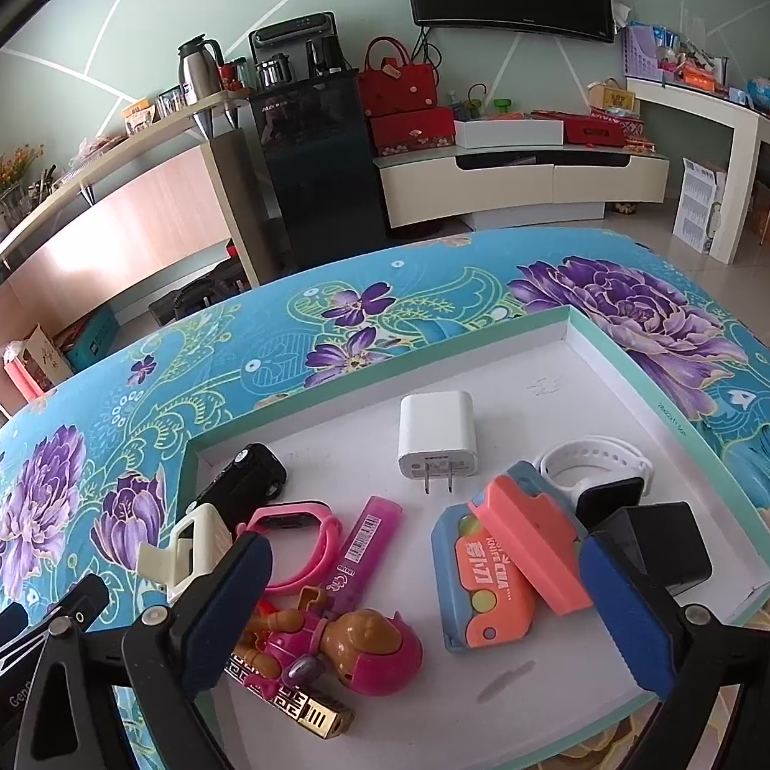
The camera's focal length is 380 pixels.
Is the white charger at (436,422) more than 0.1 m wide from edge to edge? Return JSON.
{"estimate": false}
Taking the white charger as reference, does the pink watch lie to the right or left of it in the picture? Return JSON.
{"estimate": "left"}
